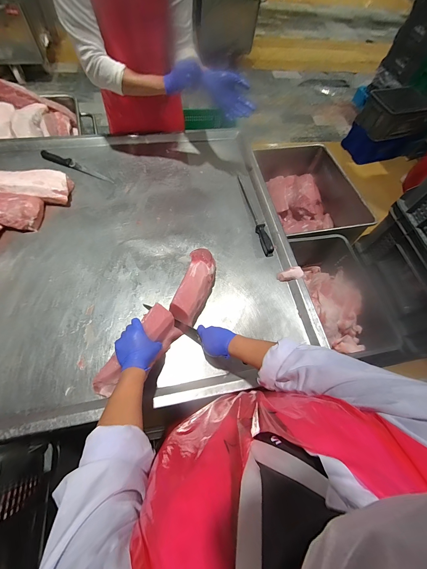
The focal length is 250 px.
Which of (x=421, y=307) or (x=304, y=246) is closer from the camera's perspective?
(x=421, y=307)

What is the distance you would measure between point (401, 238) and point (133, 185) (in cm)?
103.4

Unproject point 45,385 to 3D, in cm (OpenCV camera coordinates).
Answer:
(-44.8, 27.0, 65.9)

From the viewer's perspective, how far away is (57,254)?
2.762ft

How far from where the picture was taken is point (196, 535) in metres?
0.212

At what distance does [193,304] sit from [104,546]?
525 mm

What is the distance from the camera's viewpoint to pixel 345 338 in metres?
1.067

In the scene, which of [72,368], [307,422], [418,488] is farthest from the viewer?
[72,368]

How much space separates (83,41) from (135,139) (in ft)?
1.164

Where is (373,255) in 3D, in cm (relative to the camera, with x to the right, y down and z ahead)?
(64.3, -11.7, 99.4)

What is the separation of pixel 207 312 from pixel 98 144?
91.0cm

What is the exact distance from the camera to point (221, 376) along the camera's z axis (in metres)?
0.691

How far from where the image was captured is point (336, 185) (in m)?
1.446

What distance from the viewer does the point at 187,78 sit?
83.3 centimetres

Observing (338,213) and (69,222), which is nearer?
(69,222)

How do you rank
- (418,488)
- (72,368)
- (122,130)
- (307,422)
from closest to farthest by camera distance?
(418,488) → (307,422) → (72,368) → (122,130)

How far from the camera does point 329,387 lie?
38.9cm

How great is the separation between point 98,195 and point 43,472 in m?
0.901

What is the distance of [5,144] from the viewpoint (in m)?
1.072

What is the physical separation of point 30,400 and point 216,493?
0.620 metres

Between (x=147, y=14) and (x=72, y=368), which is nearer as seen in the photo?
(x=72, y=368)

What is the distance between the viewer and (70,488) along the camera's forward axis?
0.349 metres

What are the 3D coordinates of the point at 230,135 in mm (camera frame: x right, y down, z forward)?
(79, -715, 1187)
